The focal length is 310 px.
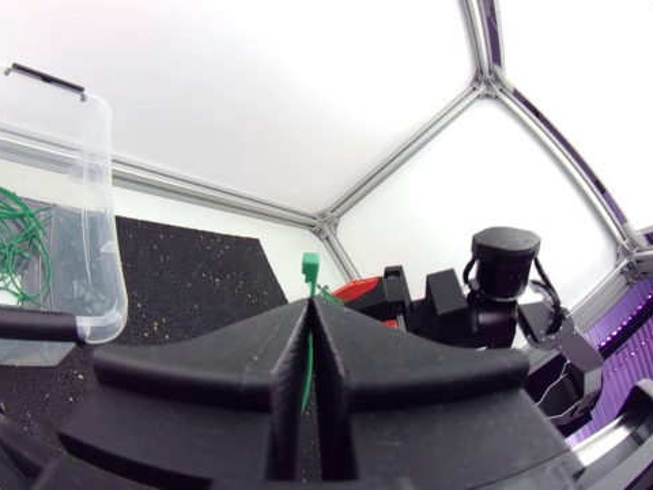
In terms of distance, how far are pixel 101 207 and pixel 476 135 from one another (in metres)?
0.95

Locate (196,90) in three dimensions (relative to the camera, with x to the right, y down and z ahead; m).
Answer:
(-0.219, -0.259, 0.441)

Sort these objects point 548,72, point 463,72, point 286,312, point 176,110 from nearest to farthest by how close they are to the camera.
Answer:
point 286,312 < point 176,110 < point 548,72 < point 463,72

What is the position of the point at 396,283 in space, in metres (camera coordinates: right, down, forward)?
(0.074, 0.041, 0.318)

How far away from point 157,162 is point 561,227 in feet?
3.31

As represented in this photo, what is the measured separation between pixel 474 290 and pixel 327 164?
621mm

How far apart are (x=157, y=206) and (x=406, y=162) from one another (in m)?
0.74

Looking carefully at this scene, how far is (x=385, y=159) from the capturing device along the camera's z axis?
940 millimetres

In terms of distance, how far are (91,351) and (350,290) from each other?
551 mm

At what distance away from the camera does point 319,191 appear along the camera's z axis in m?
0.92

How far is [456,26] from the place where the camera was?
0.57 meters

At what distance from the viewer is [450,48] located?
2.069ft

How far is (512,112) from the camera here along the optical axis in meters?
0.76

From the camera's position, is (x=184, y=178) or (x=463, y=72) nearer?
(x=184, y=178)

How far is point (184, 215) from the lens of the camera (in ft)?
1.86

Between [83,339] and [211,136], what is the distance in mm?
495

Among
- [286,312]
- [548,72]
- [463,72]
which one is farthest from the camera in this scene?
[463,72]

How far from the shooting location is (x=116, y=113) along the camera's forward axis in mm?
385

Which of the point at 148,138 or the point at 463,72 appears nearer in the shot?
the point at 148,138

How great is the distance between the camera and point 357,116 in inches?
27.89

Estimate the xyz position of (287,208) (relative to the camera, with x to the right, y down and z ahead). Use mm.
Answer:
(-113, -105, 891)

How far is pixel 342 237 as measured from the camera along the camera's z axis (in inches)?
40.83

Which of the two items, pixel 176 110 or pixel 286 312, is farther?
pixel 176 110
